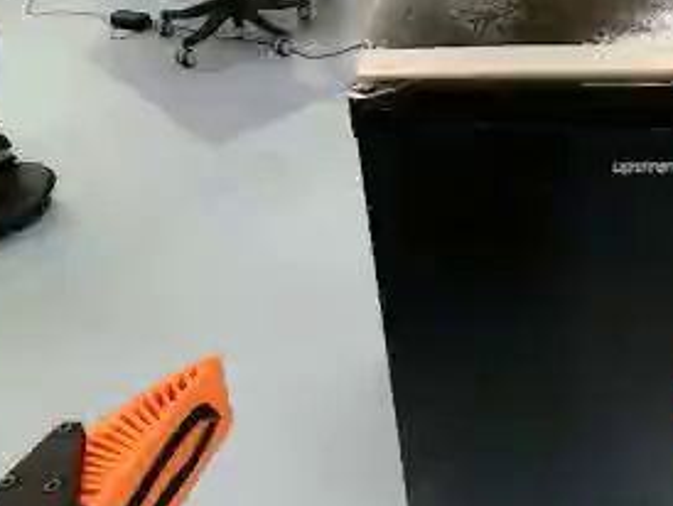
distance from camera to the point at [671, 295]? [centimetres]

50.3 centimetres.

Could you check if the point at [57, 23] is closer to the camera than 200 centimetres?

No.

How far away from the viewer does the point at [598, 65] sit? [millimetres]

423 millimetres.

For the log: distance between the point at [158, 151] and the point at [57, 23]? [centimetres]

155.9 centimetres.

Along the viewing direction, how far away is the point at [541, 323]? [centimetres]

54.8 centimetres.

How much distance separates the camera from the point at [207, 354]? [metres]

1.328 metres.

